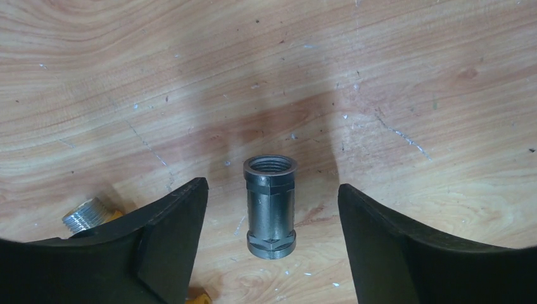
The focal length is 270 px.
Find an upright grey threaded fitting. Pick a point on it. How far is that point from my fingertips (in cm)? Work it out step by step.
Where the fingertips would meet: at (272, 188), depth ≈ 14.9 cm
Upright grey threaded fitting: at (270, 209), depth ≈ 12.7 cm
Forward = object depth - fingertip depth = 12.7 - 14.9 = -2.2 cm
Right of the fingertips ≈ -0.1 cm
Down from the fingertips ≈ 0.7 cm
Total distance = sqrt(forward^2 + right^2 + down^2) = sqrt((-2.2)^2 + (-0.1)^2 + 0.7^2) = 2.3 cm
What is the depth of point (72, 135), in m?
0.15
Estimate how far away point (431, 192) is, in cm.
15.9
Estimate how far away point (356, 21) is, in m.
0.13
